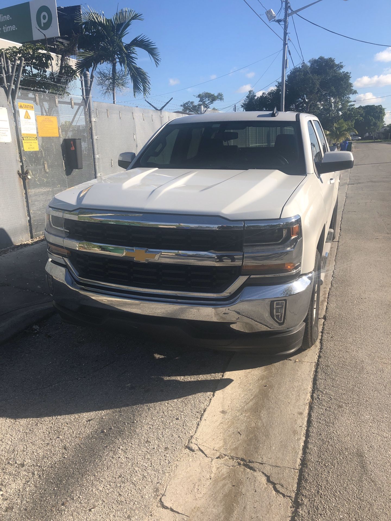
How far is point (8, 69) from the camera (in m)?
6.035
